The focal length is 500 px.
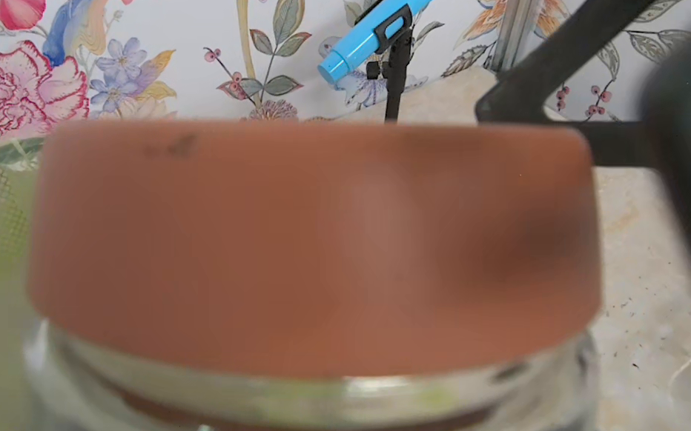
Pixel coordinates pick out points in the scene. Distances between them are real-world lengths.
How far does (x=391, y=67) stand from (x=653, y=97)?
1.733ft

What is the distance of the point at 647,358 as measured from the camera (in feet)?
1.678

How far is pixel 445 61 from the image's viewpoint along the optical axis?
31.94 inches

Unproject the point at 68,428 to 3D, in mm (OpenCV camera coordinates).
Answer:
(-36, 25, 66)

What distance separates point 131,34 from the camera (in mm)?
479

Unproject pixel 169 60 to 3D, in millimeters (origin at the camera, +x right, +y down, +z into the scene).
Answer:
(-195, -161, 519)

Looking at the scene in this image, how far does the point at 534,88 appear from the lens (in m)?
0.111

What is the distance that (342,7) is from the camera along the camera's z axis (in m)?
0.622

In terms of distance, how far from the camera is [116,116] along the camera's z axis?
522 millimetres

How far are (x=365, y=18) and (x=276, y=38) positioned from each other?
141 mm

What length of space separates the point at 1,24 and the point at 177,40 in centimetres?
16.4

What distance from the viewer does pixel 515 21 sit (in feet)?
2.760

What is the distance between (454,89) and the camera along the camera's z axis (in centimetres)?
80.7

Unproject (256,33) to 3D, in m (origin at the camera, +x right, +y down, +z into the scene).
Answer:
(-0.107, -0.204, 0.567)

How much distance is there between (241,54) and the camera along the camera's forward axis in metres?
0.570

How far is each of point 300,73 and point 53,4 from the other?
30.5cm
